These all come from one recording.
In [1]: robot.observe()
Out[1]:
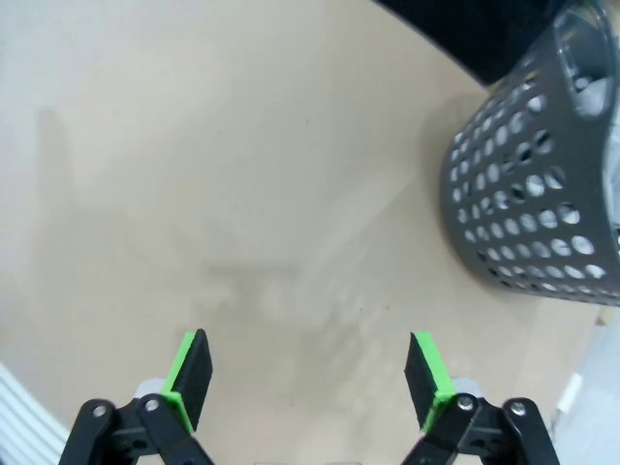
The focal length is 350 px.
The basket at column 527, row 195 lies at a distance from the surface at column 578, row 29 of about 11.4cm.
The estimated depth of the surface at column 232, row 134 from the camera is 30.9cm.
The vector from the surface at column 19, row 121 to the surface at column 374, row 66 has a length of 39.8cm.
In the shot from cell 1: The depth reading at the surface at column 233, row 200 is 30.1cm.
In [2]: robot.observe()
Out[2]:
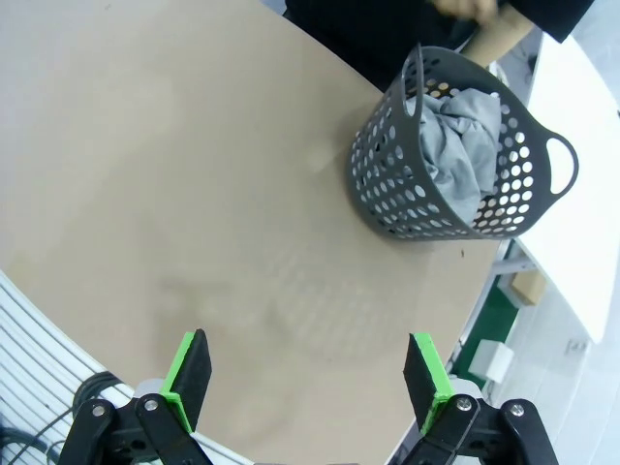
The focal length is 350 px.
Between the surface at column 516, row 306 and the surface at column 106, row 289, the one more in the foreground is the surface at column 106, row 289.
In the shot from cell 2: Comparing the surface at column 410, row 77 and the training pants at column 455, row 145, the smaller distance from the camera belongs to the surface at column 410, row 77.
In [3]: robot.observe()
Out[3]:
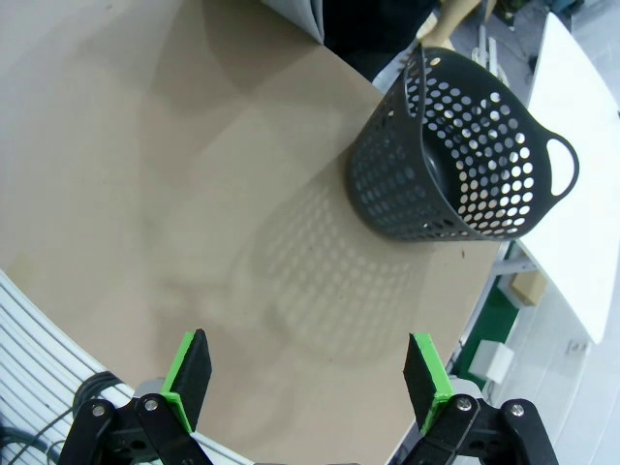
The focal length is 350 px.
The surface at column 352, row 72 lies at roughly 54.9cm from the camera.
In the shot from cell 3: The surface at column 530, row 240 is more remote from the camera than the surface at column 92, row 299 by 32.2cm.
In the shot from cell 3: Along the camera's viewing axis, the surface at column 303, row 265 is 47.1cm out.
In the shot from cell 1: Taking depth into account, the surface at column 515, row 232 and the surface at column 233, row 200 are 23.3cm apart.
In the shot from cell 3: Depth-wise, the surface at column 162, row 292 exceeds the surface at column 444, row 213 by 7.0cm.
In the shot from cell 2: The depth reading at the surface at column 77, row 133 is 39.2cm.
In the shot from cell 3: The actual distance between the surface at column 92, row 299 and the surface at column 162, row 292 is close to 9.4cm.
